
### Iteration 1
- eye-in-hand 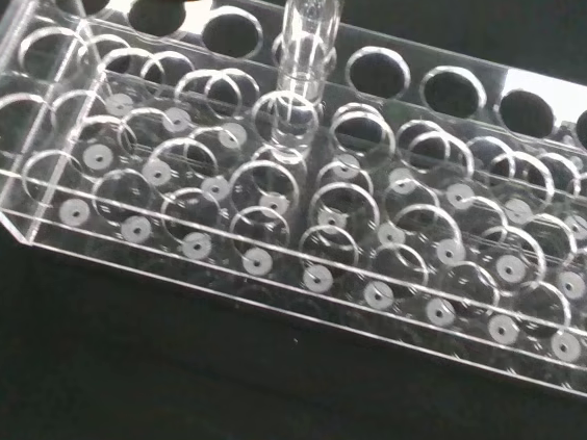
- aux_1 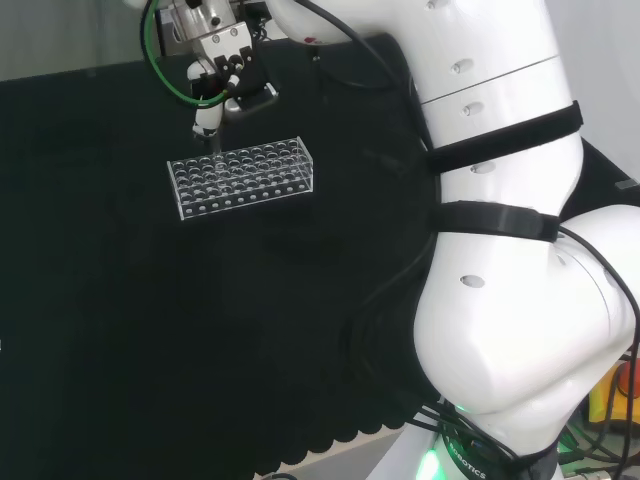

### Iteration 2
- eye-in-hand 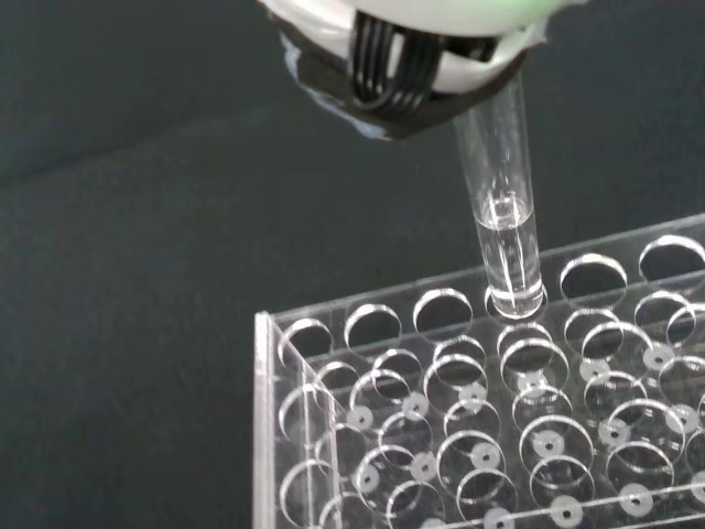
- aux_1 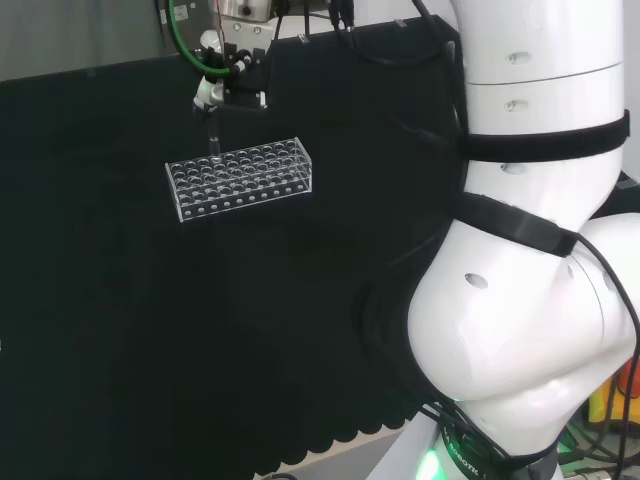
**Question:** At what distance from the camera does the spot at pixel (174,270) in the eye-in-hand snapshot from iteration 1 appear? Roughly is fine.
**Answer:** 24 centimetres

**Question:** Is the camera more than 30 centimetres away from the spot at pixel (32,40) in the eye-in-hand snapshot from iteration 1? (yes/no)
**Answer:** no

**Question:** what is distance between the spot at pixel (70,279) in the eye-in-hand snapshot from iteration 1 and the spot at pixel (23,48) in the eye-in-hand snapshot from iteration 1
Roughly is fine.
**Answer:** 9 centimetres

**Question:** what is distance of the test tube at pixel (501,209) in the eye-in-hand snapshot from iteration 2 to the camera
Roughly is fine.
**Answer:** 17 centimetres

